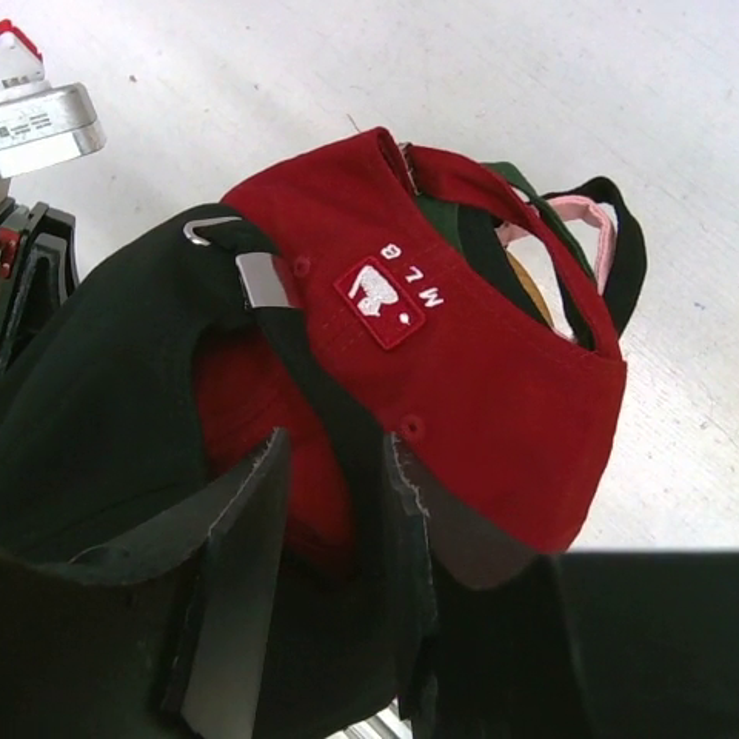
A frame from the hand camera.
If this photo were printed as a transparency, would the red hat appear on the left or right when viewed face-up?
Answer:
right
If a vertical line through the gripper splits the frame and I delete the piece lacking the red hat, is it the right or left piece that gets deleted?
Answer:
left
